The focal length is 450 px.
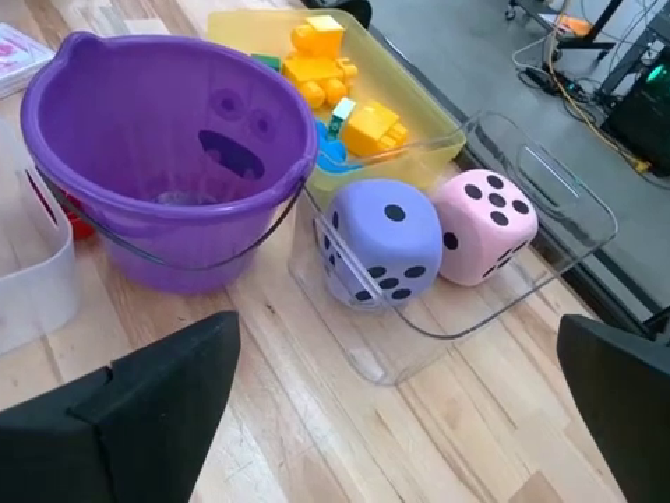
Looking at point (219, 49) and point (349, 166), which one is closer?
point (219, 49)

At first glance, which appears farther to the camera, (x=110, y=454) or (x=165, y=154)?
(x=165, y=154)

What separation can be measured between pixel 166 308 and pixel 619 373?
321mm

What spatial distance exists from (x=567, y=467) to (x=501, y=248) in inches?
7.17

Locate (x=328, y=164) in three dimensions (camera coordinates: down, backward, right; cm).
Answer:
(-7.8, -41.0, -0.5)

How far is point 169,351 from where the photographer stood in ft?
0.273

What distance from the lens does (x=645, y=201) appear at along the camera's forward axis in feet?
7.372

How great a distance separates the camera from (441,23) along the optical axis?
2903mm

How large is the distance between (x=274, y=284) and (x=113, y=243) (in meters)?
0.131

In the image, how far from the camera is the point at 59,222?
29.5 centimetres

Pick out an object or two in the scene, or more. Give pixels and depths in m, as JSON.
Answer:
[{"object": "purple die", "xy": [380, 239], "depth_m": 0.329}, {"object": "pink die", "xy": [487, 222], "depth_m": 0.375}]

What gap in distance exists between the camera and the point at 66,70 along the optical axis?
11.09 inches

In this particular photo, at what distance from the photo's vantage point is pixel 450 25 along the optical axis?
9.530ft

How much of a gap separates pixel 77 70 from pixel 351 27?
36.7cm

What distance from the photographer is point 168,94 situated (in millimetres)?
345

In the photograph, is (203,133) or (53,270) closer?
(53,270)

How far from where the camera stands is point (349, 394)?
342 millimetres

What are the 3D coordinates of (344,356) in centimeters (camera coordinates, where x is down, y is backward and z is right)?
(8.3, -35.9, 0.8)
